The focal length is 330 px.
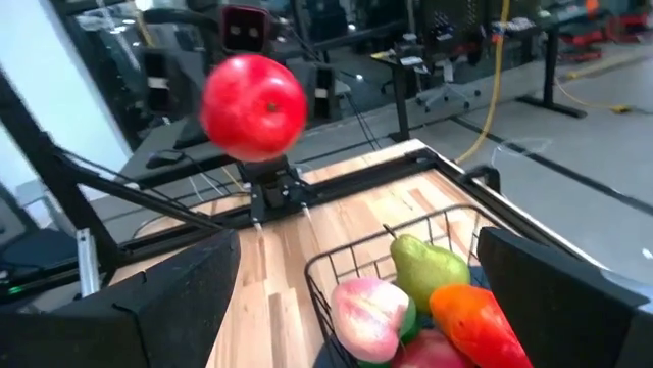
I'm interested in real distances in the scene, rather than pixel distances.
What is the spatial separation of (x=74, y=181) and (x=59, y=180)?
0.89 inches

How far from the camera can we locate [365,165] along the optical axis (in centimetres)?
83.5

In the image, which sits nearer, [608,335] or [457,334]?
[608,335]

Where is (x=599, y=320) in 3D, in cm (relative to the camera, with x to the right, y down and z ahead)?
(5.2, 2.7, 6.4)

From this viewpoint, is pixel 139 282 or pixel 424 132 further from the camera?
pixel 424 132

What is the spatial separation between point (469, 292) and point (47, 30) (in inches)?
145.95

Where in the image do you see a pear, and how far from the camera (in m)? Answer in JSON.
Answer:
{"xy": [428, 269], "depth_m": 0.351}

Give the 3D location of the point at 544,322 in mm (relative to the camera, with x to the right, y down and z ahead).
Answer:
(51, 33, 78)

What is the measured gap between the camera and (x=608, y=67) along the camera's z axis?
3.585 meters

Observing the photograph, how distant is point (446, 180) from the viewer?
69.8 cm

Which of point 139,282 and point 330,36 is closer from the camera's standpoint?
point 139,282

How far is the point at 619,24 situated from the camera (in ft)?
12.999

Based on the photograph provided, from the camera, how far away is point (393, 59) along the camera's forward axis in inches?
97.77

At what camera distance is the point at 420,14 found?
2195 mm

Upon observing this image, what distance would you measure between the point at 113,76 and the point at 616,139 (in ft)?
14.289

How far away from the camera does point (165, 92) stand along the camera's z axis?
28.7 cm

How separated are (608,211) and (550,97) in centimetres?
173.6

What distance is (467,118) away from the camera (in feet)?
10.733
